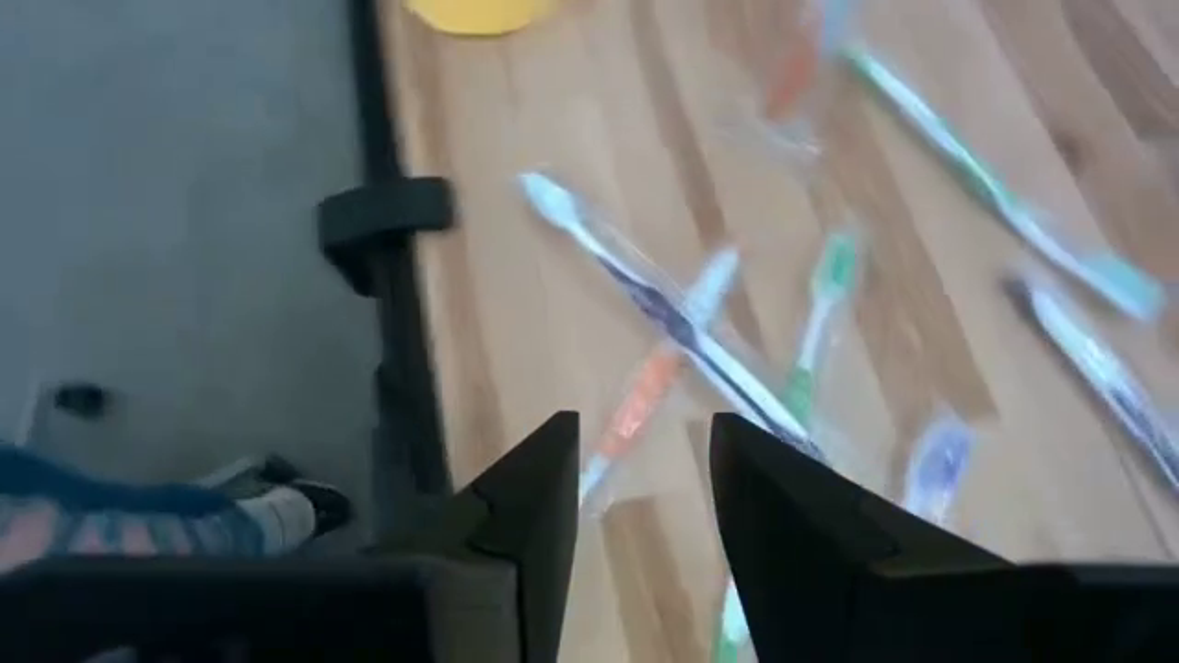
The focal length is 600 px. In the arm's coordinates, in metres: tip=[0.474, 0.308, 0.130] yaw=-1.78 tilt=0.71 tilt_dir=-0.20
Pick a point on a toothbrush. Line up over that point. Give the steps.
Toothbrush: pixel (1102, 269)
Where the gripper would land: (616, 500)
Offset right in the picture ≈ 0.218 m
Offset up in the picture ≈ 0.100 m
Picture right, in the arm's axes = (cos(yaw), sin(yaw)) = (cos(-1.78), sin(-1.78)) = (-0.208, -0.978)
Picture up, in the arm's axes = (-sin(yaw), cos(yaw)) = (0.978, -0.208)
Move = offset right × picture right + offset up × picture up = 0.218 × (-0.208, -0.978) + 0.100 × (0.978, -0.208) = (0.052, -0.234) m
Target = tip + move = (0.474, 0.308) + (0.052, -0.234) = (0.526, 0.074) m
Length of the move = √(0.052² + (-0.234)²) = 0.240 m
Lined up before the move (within 0.02 m)? 0.240 ≥ 0.02, so no
